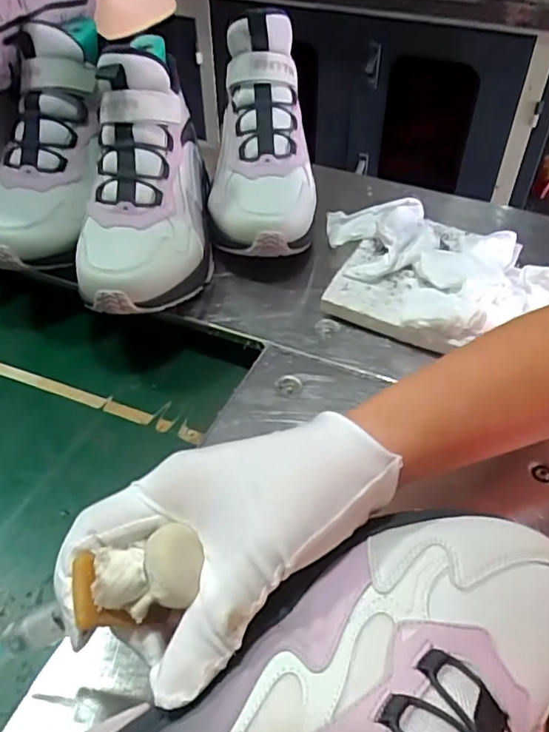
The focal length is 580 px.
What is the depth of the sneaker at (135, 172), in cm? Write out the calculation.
Edge pixels: (125, 40), (148, 312)
Actual size parallel to the image plane ≈ 22.2 cm
Size in pixels = √((148 - 125)² + (312 - 40)²) = 273 px
Depth = focal length × actual size / size in pixels = 580 × 22.2 / 273 = 47.2 cm
